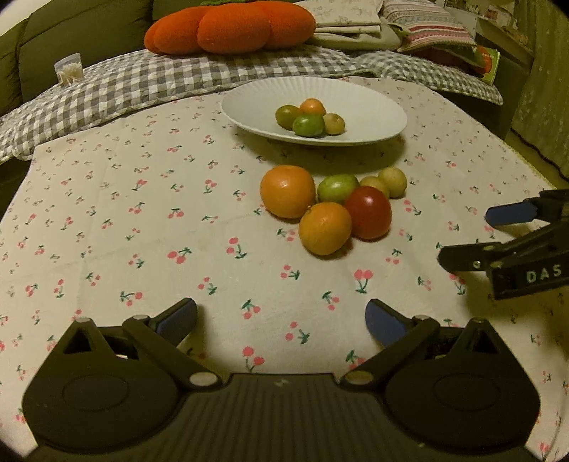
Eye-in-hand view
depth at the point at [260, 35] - 14.2 in
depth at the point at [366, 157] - 10.2 in
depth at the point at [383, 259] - 6.9 in
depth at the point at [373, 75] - 17.0 in
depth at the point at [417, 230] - 7.7 in
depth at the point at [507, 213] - 6.9 in
